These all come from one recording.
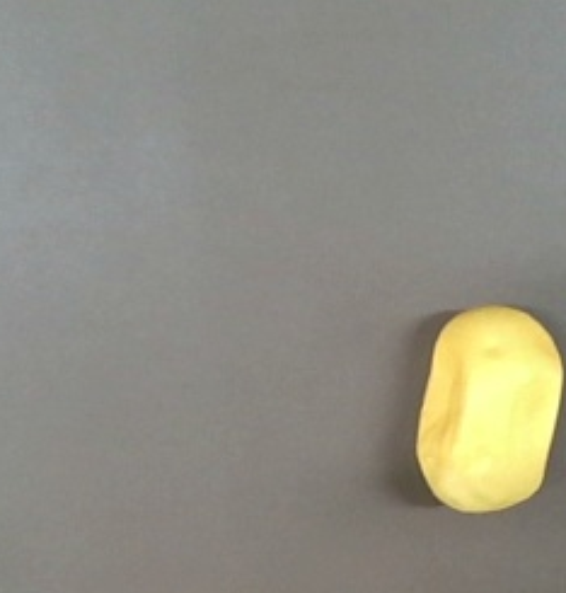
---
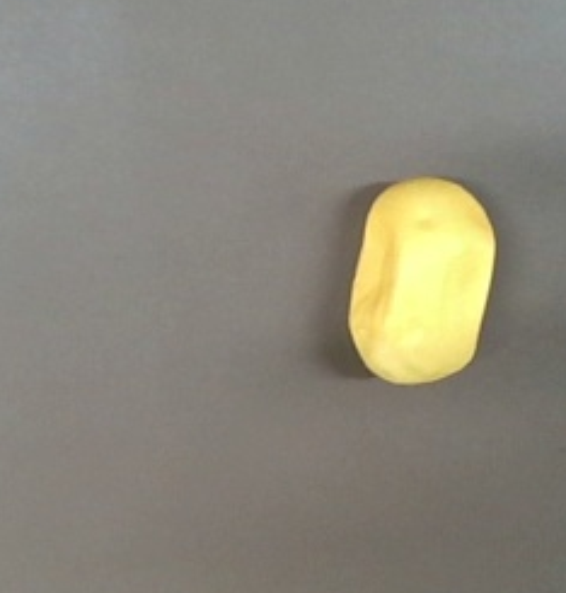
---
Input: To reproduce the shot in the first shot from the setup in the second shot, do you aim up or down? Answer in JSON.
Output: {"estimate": "up"}
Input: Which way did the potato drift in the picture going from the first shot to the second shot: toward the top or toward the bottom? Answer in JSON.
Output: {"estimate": "toward the top"}
